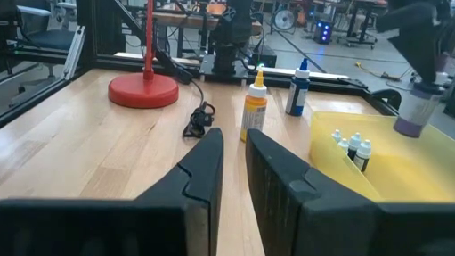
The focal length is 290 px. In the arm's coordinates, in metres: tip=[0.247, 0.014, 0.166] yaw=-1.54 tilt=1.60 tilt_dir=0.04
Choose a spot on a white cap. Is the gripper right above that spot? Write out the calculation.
White cap: pixel (354, 140)
Spot straight below the gripper: below the picture
Error right in the picture: about 0.221 m
Error up in the picture: about 0.294 m
Picture right, in the arm's axes = (cos(yaw), sin(yaw)) = (cos(-1.54), sin(-1.54)) = (0.031, -1.000)
Picture up, in the arm's axes = (-sin(yaw), cos(yaw)) = (1.000, 0.031)
Move = error right * picture right + error up * picture up = 0.221 * (0.031, -1.000) + 0.294 * (1.000, 0.031) = (0.301, -0.212) m
Target = tip + move = (0.247, 0.014) + (0.301, -0.212) = (0.548, -0.198) m
Distance to move = sqrt(0.301^2 + (-0.212)^2) = 0.368 m
Lined up (within 0.02 m)? 0.368 >= 0.02, so no
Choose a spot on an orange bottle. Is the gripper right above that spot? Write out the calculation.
Orange bottle: pixel (255, 98)
Spot straight below the gripper: below the picture
Error right in the picture: about 0.071 m
Error up in the picture: about 0.330 m
Picture right, in the arm's axes = (cos(yaw), sin(yaw)) = (cos(-1.54), sin(-1.54)) = (0.031, -1.000)
Picture up, in the arm's axes = (-sin(yaw), cos(yaw)) = (1.000, 0.031)
Move = error right * picture right + error up * picture up = 0.071 * (0.031, -1.000) + 0.330 * (1.000, 0.031) = (0.332, -0.061) m
Target = tip + move = (0.247, 0.014) + (0.332, -0.061) = (0.579, -0.047) m
Distance to move = sqrt(0.332^2 + (-0.061)^2) = 0.338 m
Lined up (within 0.02 m)? 0.338 >= 0.02, so no
